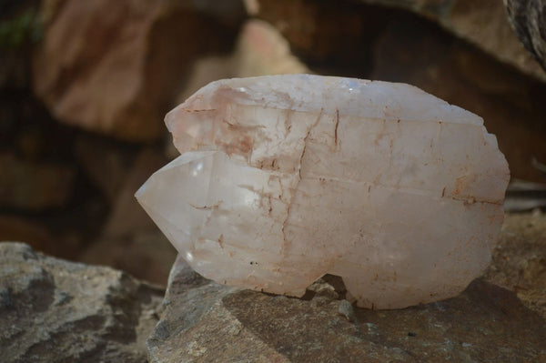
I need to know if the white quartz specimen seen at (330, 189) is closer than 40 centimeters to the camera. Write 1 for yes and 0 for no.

1

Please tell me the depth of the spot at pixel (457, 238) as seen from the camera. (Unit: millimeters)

339 millimeters

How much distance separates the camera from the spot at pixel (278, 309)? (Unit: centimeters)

35 centimeters

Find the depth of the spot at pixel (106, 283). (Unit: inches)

15 inches

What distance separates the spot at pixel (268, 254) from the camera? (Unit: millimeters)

342 millimeters

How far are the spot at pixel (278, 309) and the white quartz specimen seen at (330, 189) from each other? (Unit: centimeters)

5 centimeters

